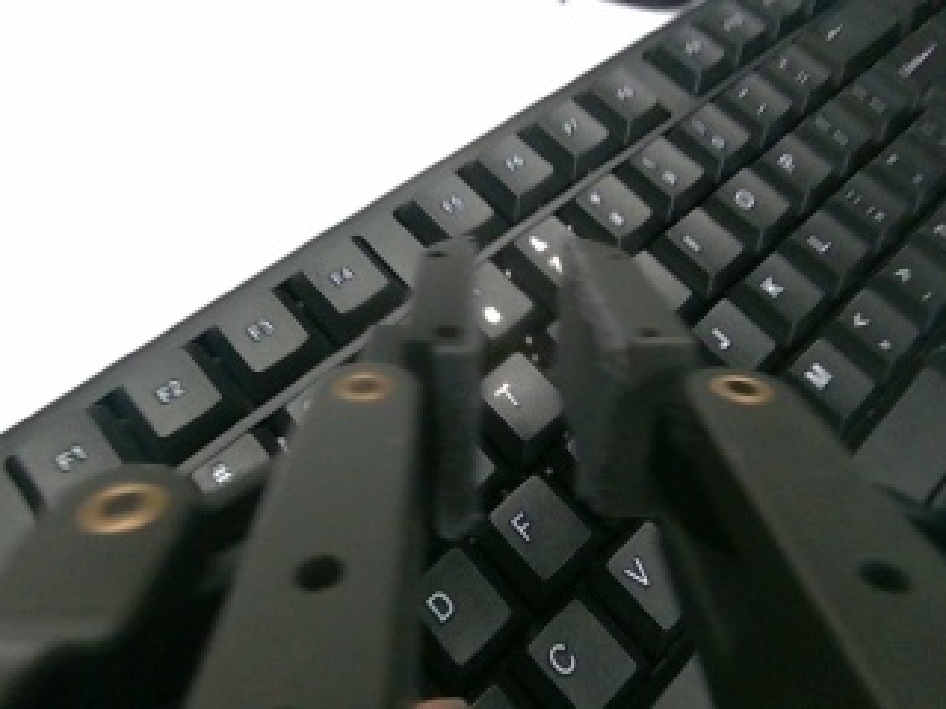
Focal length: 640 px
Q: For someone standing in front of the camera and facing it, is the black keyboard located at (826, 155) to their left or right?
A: left
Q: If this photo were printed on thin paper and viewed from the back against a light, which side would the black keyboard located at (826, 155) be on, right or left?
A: left
